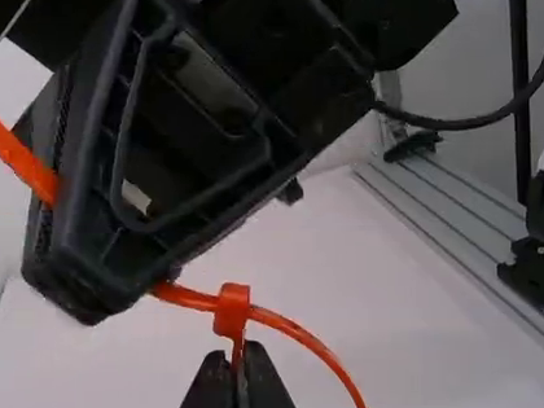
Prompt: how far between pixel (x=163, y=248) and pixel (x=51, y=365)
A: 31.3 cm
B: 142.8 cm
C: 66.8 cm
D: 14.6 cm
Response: C

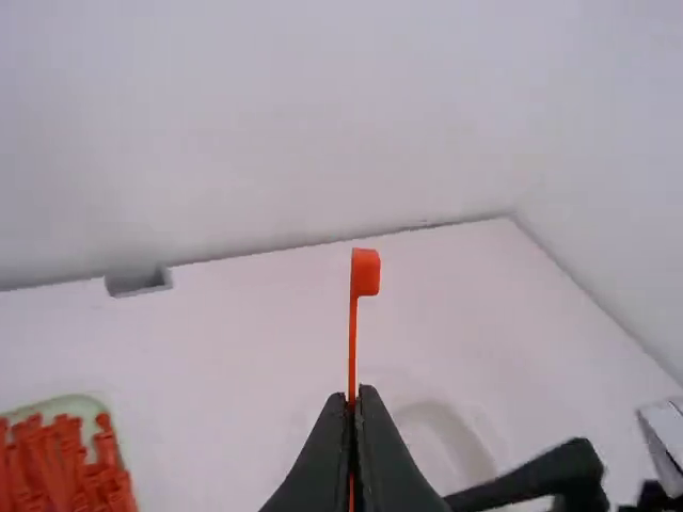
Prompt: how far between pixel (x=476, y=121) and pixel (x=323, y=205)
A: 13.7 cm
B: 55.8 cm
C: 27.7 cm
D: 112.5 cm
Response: C

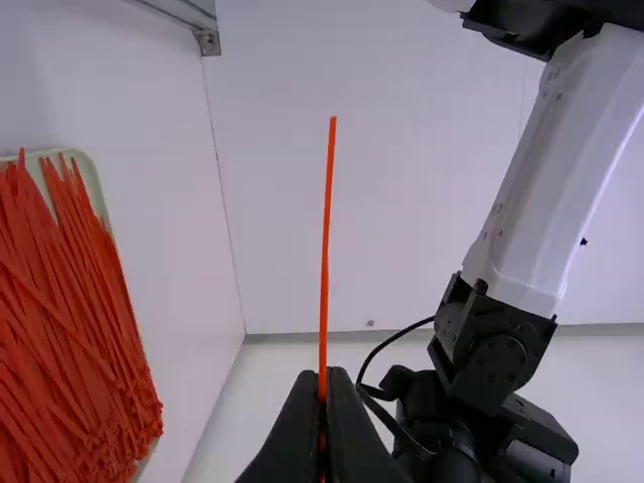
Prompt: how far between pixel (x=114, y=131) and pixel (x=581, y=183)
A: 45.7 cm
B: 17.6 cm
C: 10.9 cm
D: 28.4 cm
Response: A

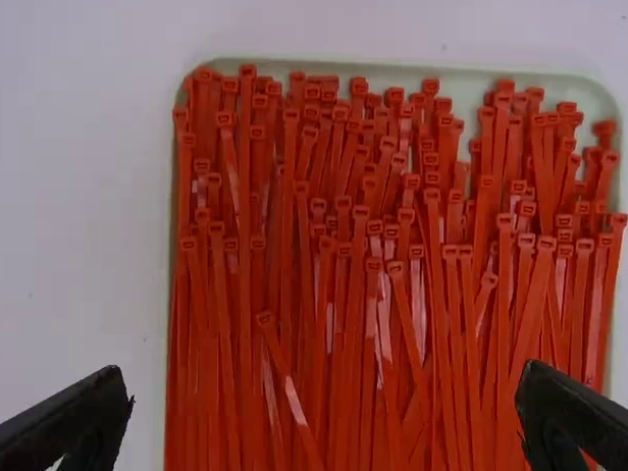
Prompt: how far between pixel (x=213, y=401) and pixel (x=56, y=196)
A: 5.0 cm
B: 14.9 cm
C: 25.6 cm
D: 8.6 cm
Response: B

